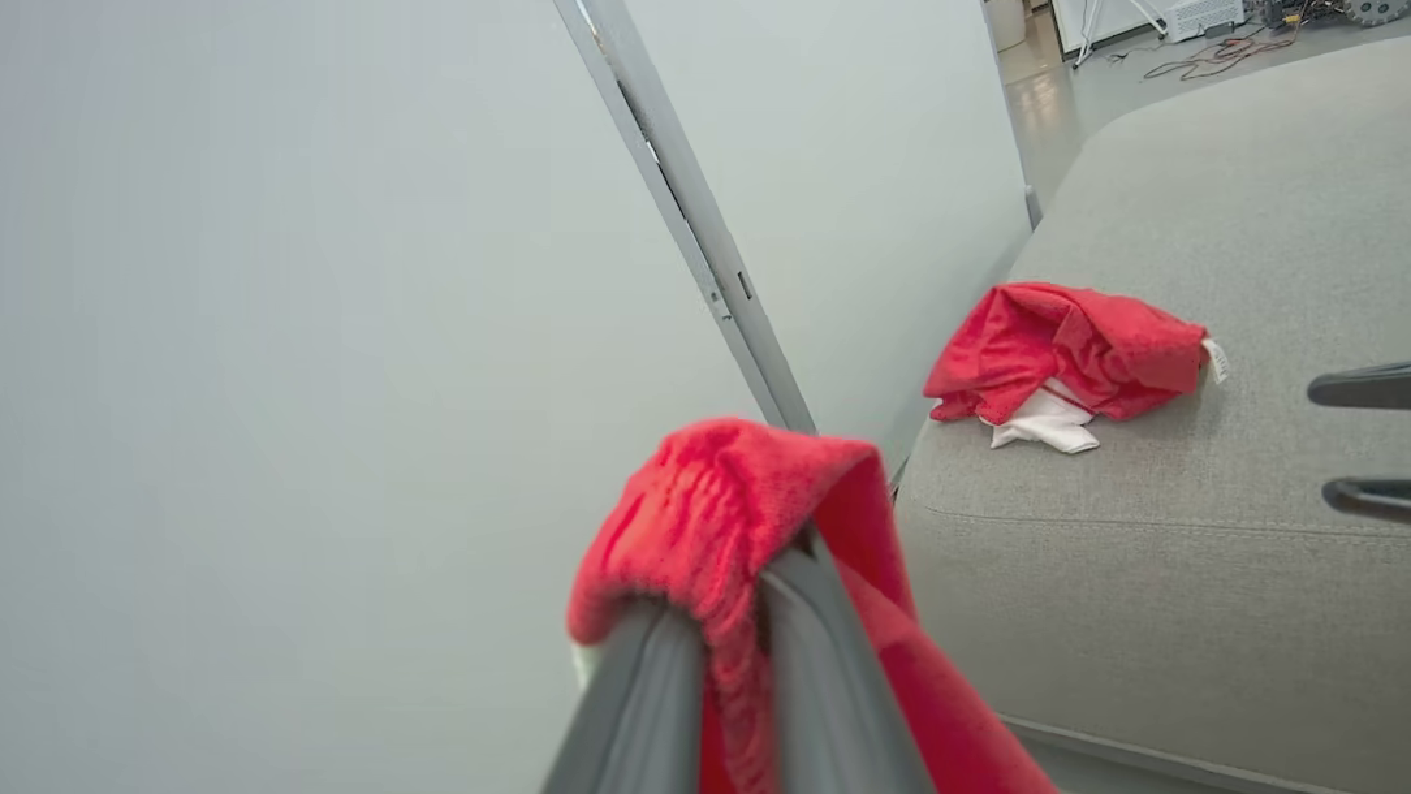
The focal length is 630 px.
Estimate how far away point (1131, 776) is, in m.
0.58
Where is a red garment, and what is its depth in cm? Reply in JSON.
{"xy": [1078, 335], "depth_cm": 45.2}
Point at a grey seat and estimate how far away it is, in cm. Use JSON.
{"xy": [1264, 643], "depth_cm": 38.3}
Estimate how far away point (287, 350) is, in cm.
43.2
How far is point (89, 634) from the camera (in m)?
0.35
